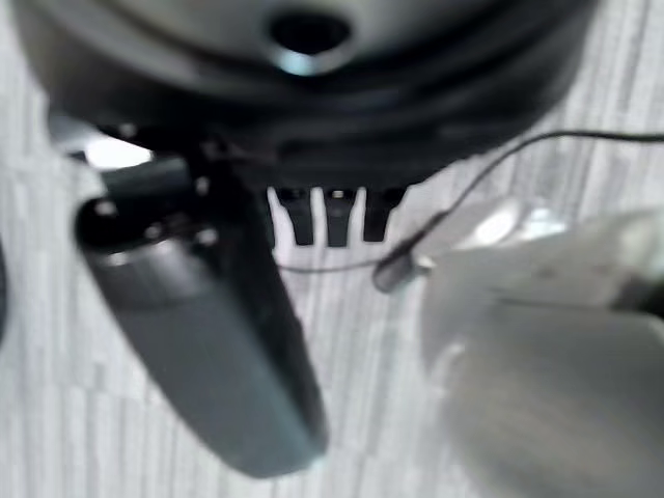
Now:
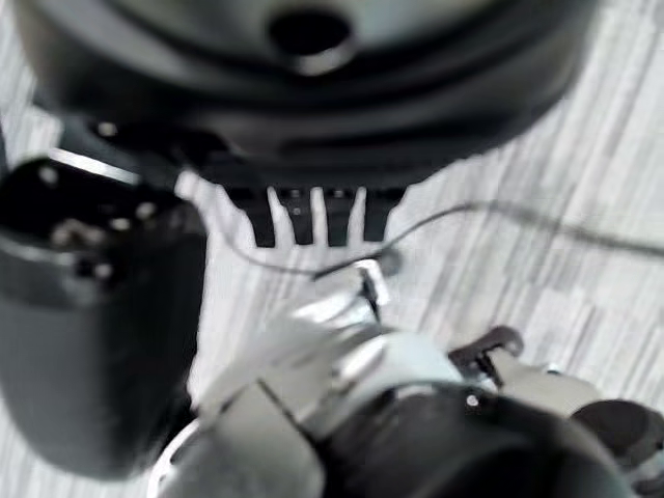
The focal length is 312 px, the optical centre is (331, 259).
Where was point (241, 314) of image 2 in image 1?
hidden
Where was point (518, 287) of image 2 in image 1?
hidden
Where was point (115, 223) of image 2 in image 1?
moved
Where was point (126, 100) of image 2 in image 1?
on the gripper
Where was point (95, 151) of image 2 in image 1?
moved
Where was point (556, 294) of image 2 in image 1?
hidden
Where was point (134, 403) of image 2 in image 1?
on the gripper
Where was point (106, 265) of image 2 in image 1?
on the gripper
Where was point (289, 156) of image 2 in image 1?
on the gripper
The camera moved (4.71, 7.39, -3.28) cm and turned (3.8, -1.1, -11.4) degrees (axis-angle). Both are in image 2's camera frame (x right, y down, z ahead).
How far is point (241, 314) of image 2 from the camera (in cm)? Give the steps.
In image 1: hidden, so can't triangulate
Depth ≈ 67.3 cm
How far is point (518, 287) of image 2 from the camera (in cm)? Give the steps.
In image 1: hidden, so can't triangulate
Depth ≈ 61.9 cm
